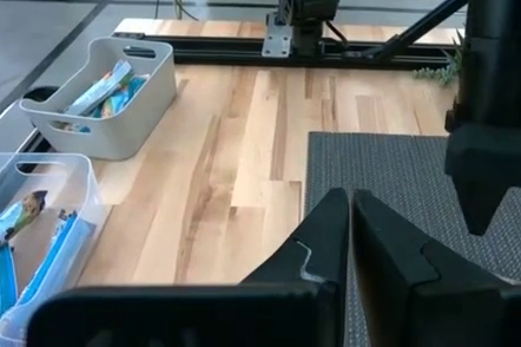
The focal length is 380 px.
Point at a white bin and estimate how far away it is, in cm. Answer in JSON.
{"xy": [116, 136], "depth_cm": 49.5}
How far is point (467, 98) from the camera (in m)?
0.29
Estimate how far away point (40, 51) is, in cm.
230.3
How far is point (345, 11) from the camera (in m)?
2.77
